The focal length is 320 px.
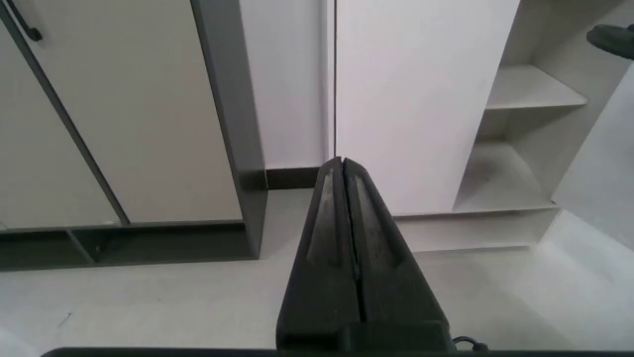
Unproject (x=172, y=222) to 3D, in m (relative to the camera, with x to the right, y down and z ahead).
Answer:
(-0.267, 0.076, 0.601)

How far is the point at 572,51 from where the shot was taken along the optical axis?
0.547 metres

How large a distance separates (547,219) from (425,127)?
357 millimetres

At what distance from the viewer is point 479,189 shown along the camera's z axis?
0.631 meters

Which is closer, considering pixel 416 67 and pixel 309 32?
pixel 416 67

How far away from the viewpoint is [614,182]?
0.488m

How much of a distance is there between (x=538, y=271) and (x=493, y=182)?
0.667 ft

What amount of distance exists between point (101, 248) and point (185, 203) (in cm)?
26.2

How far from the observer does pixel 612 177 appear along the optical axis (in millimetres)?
489

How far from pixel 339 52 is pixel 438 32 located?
5.19 inches

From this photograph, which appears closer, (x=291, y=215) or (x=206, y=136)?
(x=206, y=136)

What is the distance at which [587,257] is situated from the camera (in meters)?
0.665

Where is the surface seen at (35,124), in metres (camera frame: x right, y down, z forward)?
(-0.418, -0.085, 0.474)

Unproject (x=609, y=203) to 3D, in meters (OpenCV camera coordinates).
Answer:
(0.463, 0.035, 0.500)

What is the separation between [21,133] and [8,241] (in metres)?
0.355

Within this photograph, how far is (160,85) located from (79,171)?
8.79 inches

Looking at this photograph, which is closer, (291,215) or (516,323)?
(516,323)

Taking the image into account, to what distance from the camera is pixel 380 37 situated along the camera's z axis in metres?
0.420

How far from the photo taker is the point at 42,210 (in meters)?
0.572

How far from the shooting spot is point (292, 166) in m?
0.826

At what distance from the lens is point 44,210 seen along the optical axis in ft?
1.877
